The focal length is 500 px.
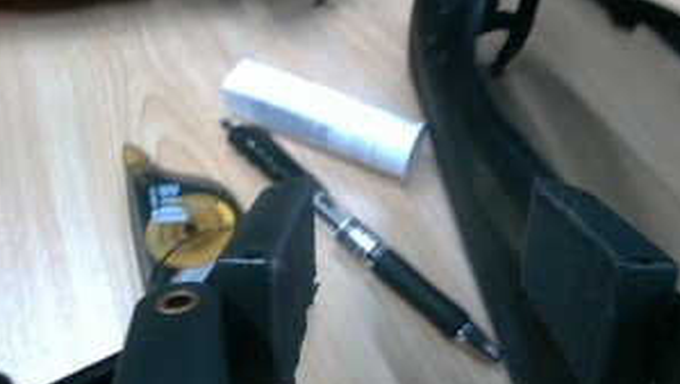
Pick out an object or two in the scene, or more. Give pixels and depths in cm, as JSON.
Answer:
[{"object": "correction tape", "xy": [176, 221], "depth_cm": 18.2}, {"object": "pen", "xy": [369, 248], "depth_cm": 18.4}]

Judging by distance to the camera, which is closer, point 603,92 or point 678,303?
point 678,303

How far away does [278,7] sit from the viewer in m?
0.287

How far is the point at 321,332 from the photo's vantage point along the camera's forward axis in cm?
17.4

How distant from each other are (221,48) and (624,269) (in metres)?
0.235

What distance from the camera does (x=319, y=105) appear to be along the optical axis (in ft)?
0.691

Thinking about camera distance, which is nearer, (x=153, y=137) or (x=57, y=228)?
(x=57, y=228)

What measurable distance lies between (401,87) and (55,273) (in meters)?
0.171

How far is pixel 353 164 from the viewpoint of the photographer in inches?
8.64

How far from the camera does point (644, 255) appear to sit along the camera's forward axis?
0.069 m

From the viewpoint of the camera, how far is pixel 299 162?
0.219m

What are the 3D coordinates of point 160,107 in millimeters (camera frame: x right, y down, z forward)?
(-82, -39, 234)

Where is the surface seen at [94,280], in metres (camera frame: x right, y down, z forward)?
(-0.087, 0.032, 0.182)

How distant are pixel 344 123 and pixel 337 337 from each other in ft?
0.282

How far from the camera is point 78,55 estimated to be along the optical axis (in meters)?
0.251

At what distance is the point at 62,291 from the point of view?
179 mm

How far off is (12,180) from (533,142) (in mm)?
228

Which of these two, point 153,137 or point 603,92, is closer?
point 153,137
